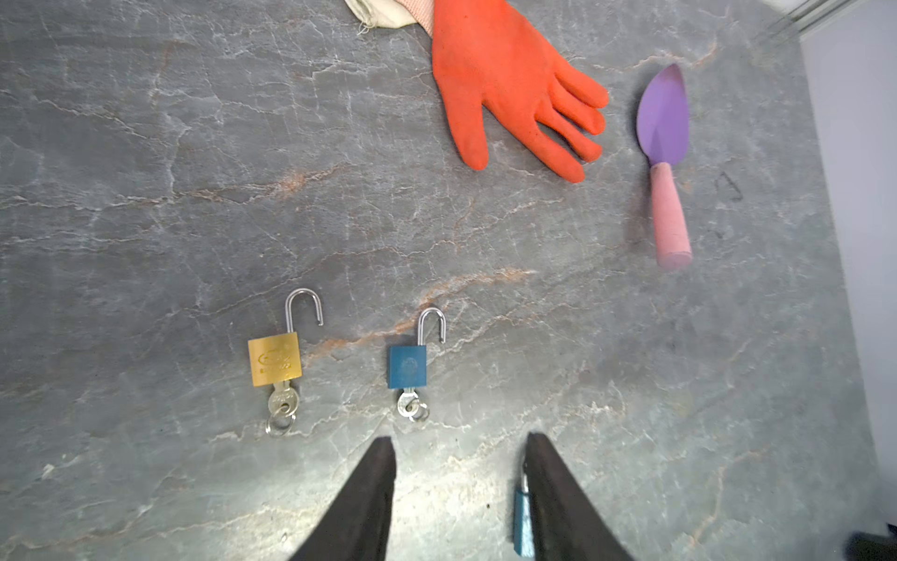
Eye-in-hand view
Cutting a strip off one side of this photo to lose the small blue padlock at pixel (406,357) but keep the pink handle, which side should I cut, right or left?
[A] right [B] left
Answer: B
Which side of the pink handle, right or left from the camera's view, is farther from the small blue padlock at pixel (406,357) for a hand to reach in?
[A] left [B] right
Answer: B
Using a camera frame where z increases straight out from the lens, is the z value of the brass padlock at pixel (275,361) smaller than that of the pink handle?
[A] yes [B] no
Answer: A
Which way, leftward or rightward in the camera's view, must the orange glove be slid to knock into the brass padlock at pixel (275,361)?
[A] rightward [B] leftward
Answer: B
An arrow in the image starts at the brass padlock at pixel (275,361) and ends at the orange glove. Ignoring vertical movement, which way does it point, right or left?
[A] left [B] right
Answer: B
